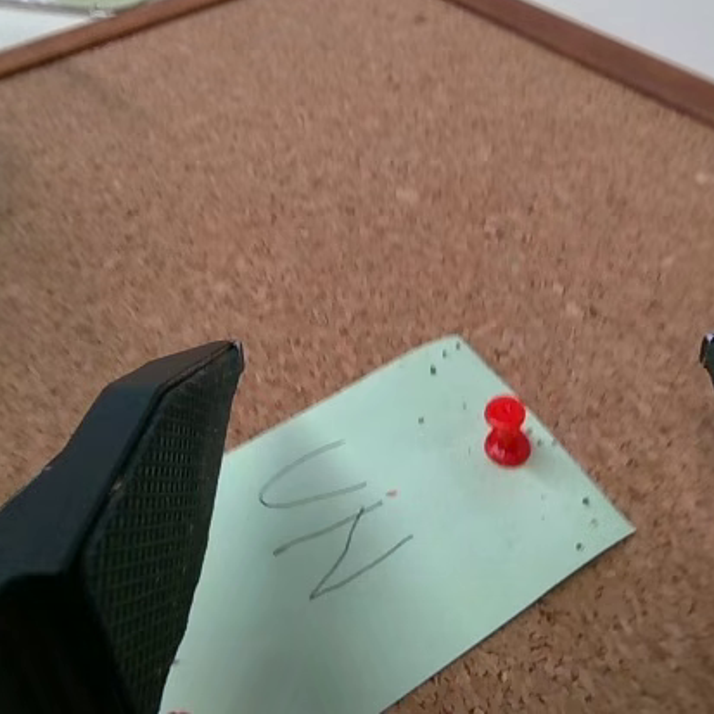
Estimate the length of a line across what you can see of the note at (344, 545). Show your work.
Real size ≈ 5.1 cm
Edges: (265, 433), (436, 673)
Size in the image = sqrt((436 - 265)^2 + (673 - 433)^2) = 295 px
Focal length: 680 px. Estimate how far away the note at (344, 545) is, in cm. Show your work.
Distance = focal length * real size / size in the image = 680 * 5.1 / 295 = 11.8 cm
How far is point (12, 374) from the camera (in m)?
0.14
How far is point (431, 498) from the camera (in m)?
0.12
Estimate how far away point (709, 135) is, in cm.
18.7
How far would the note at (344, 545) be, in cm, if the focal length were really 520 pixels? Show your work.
Distance = focal length * real size / size in the image = 520 * 5.1 / 295 = 9.0 cm
